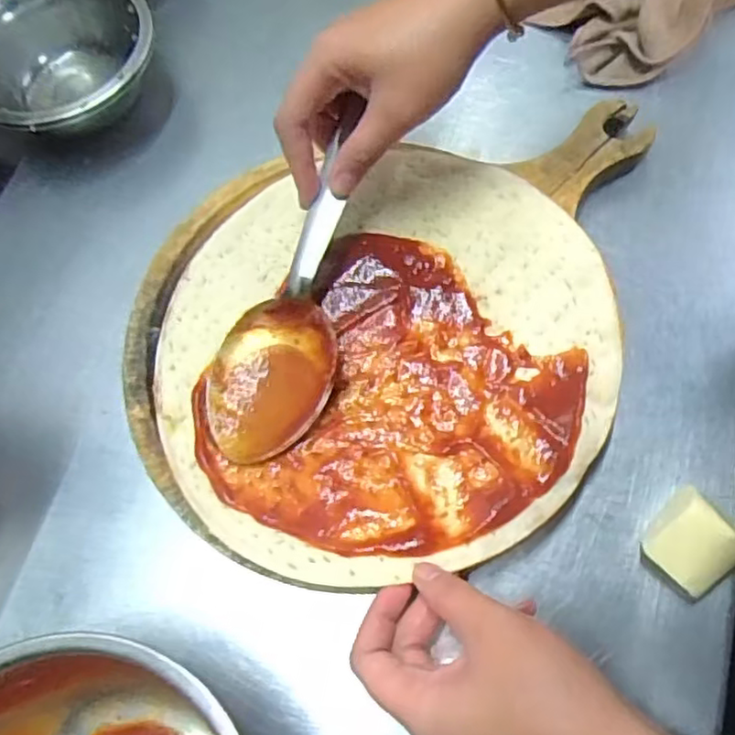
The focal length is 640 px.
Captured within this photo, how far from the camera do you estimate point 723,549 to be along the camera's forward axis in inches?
11.91

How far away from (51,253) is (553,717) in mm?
395

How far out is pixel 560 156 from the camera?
39.9 cm

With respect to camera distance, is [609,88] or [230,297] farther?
[609,88]

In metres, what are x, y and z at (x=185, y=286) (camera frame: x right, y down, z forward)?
(-0.108, -0.048, 0.387)

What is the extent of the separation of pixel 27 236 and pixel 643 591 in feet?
1.43

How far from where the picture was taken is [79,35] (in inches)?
18.32

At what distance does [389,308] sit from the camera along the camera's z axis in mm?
365

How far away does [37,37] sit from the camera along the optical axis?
0.46 meters

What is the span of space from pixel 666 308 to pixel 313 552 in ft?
0.83

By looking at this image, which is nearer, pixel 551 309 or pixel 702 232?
pixel 551 309

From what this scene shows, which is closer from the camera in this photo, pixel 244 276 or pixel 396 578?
pixel 396 578

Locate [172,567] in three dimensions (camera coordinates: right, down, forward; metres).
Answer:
(-0.105, 0.108, 0.355)

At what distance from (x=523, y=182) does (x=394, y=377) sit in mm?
148

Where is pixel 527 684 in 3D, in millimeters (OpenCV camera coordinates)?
(60, 119, 239)

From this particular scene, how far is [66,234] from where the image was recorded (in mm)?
433

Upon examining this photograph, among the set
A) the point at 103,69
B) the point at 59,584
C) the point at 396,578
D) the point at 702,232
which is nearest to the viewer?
the point at 396,578

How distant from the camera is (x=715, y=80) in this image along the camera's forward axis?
1.464 ft

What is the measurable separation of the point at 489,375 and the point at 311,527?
12.4cm

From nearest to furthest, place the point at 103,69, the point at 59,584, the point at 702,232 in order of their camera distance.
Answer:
the point at 59,584 → the point at 702,232 → the point at 103,69

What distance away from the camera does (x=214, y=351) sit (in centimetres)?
36.8

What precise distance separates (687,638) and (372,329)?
23.1cm

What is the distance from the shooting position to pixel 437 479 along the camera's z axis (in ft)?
1.08
